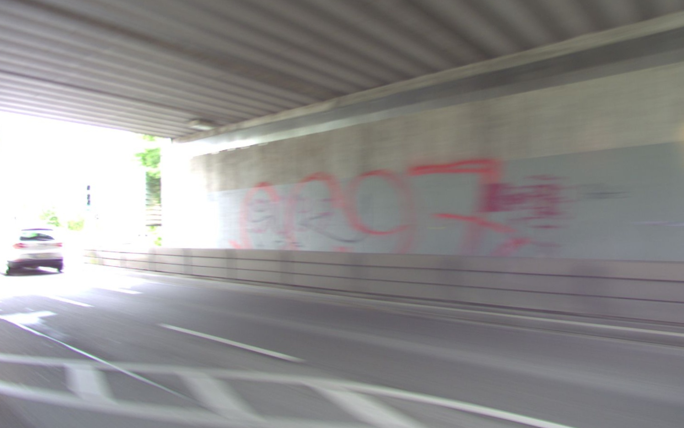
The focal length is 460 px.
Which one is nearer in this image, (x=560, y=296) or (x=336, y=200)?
(x=560, y=296)

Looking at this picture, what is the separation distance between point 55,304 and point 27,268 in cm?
663

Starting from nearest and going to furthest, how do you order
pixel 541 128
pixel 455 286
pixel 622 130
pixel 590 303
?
pixel 590 303
pixel 455 286
pixel 622 130
pixel 541 128

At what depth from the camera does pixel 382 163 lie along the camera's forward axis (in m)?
11.5

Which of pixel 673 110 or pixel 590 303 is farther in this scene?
pixel 673 110

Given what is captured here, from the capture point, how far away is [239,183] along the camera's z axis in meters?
15.5

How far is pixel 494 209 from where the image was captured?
9504mm

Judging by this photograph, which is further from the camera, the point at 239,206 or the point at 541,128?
the point at 239,206

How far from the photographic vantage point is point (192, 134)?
17.4 m

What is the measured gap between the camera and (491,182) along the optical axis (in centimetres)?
952

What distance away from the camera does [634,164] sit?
7797 millimetres

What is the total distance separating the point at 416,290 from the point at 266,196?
7.79 metres

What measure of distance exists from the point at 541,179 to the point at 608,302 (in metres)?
3.40

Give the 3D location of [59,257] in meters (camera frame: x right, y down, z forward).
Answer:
(-9.21, 1.40, 15.30)

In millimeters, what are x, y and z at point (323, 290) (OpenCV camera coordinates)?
(-370, 1558, 9523)

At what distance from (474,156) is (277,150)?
21.8 feet

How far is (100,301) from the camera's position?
9.97 m

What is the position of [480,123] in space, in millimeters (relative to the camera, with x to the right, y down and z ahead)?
(2982, -1898, 9758)

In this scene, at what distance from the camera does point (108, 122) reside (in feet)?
51.0

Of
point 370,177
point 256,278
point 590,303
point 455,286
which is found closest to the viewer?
point 590,303

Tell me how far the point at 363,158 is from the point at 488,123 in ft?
11.4

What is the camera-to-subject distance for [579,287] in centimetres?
618

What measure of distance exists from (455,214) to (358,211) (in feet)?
9.33
